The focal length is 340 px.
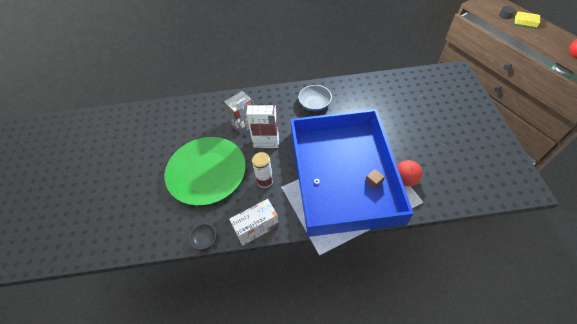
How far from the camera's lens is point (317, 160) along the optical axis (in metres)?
1.156

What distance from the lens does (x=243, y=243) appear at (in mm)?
993

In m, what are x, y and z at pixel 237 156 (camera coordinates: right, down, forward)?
(-0.172, -0.019, 1.163)

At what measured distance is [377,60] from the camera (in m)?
2.454

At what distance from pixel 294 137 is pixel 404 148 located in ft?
1.260

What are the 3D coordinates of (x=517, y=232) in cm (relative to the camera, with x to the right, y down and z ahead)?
(114.5, 35.3, 170.4)

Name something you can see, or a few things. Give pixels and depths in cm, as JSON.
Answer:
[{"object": "can", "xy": [263, 170], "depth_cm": 101.5}, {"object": "box", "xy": [263, 126], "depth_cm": 110.0}, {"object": "bowl", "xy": [315, 98], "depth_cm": 131.6}]

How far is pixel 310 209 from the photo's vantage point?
1.056 metres

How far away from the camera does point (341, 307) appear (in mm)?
1545

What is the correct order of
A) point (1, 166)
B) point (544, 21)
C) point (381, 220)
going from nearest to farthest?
point (381, 220) < point (1, 166) < point (544, 21)

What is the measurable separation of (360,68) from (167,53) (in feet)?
4.809

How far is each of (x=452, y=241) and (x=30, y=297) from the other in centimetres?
206.6

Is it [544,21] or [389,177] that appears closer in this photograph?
[389,177]

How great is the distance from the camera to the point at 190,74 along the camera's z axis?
246.3cm

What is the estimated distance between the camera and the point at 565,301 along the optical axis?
1.519 m

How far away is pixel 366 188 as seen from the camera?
1.087 m

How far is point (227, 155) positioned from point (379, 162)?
517mm
